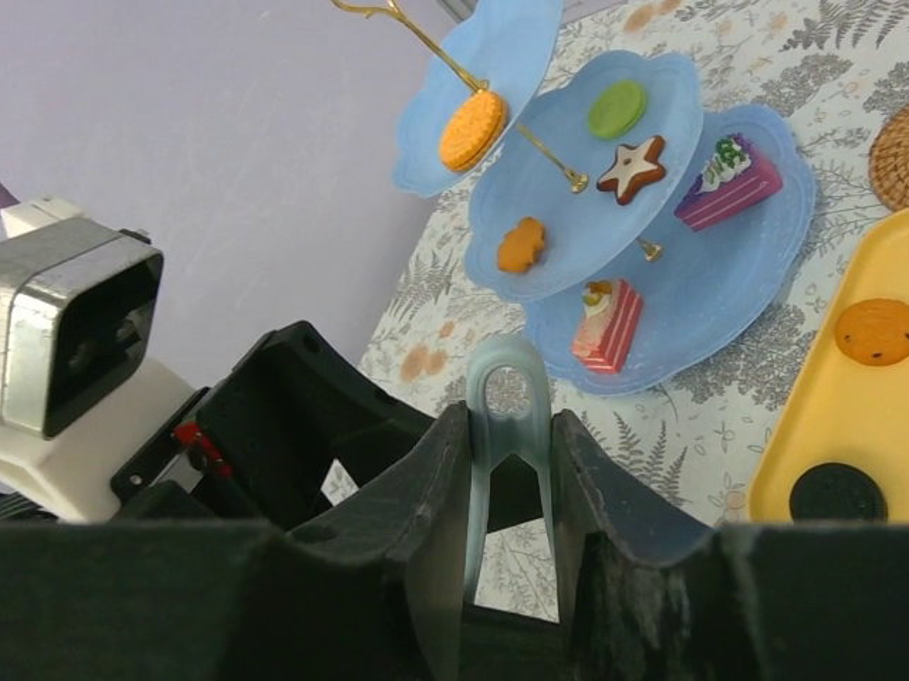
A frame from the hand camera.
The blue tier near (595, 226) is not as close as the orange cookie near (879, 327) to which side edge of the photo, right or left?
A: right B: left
A: right
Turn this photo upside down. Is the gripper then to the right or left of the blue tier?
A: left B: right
B: right
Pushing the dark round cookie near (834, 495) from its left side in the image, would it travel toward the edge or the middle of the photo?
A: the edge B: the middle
A: the edge
